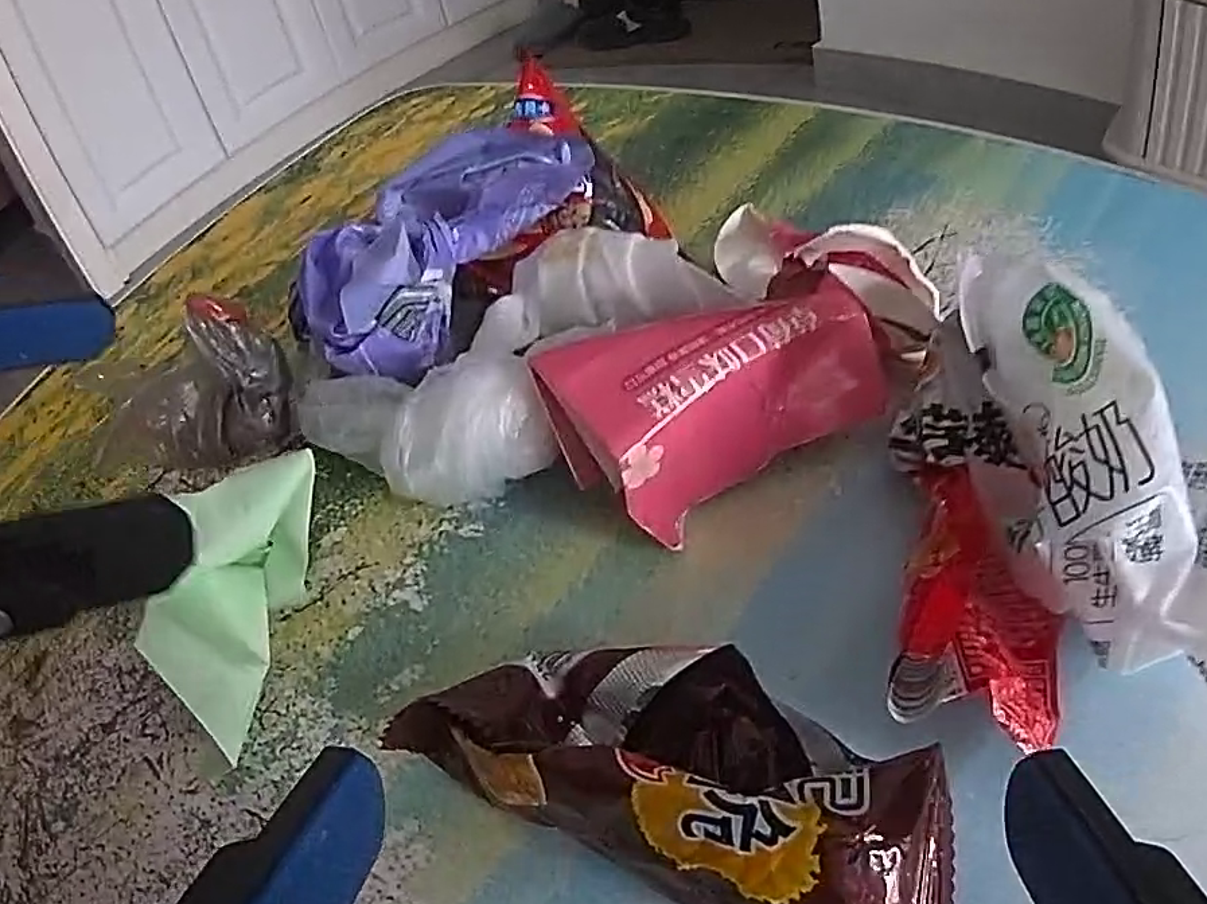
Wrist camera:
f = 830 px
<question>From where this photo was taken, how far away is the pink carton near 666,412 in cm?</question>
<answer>Somewhere near 17.2 centimetres.</answer>
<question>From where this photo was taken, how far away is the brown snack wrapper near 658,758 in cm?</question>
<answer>Somewhere near 13.1 centimetres.</answer>
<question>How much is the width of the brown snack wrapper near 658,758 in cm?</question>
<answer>Somewhere near 3.9 centimetres.</answer>
